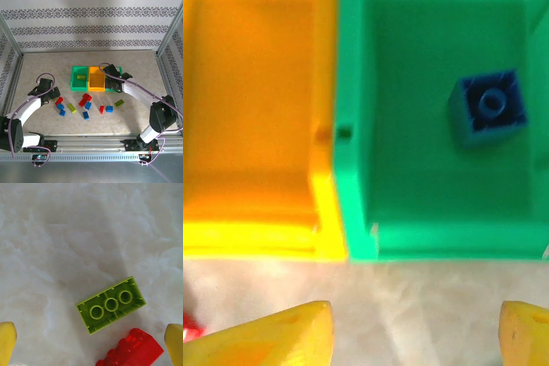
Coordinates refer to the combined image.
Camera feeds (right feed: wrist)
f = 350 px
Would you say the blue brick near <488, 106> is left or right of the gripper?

right

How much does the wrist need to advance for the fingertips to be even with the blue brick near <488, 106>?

11.9cm

